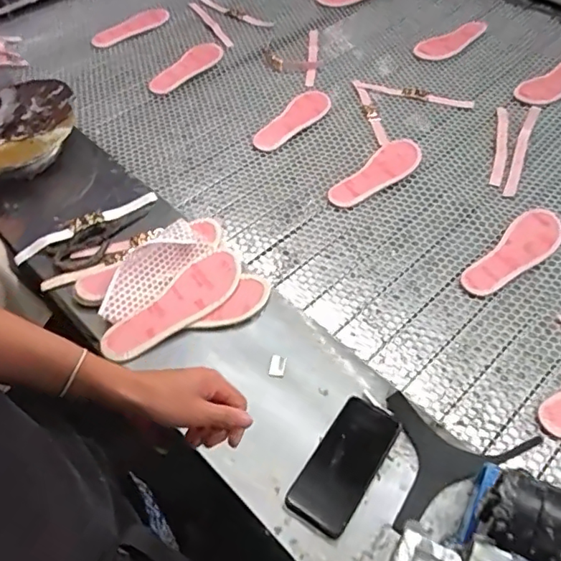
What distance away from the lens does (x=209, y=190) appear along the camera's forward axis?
1016 mm

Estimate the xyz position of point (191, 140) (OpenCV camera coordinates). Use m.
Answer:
(-0.183, -0.286, 1.100)

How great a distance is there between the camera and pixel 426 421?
697 mm

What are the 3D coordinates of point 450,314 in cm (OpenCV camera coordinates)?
(26.8, 5.4, 84.7)

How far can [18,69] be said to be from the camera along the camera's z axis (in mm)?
1253

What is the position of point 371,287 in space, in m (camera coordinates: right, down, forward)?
(0.150, 0.011, 0.882)

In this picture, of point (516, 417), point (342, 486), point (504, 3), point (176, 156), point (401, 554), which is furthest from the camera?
point (504, 3)

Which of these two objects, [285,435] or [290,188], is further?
[290,188]

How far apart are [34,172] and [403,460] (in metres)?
0.80

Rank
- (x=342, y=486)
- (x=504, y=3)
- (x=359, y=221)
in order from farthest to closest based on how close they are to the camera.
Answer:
1. (x=504, y=3)
2. (x=359, y=221)
3. (x=342, y=486)

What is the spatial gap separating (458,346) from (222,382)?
41.7cm

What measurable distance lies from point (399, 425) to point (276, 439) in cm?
16.0

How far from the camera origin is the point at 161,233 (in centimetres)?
88.1

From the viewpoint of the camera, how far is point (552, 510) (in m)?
0.50

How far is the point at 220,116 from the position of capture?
45.13 inches

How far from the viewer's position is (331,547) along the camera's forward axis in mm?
617

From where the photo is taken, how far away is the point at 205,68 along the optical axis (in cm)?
127.6

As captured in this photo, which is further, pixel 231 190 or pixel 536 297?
pixel 231 190

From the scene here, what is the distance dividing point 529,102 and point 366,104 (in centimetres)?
34.5

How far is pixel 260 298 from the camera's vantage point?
82.0 centimetres

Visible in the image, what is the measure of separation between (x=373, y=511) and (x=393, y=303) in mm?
334

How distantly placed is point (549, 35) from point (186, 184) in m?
1.00

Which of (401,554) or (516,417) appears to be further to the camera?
(516,417)
